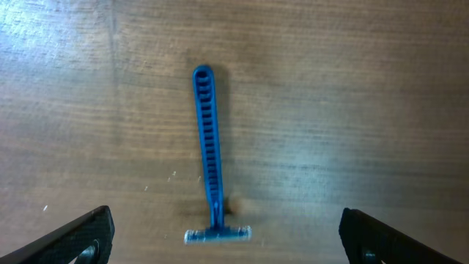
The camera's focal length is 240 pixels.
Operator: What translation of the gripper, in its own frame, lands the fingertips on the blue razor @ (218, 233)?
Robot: left: 0.9cm, then down: 5.3cm, then forward: 4.0cm
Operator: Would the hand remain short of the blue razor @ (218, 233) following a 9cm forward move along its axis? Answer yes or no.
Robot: no
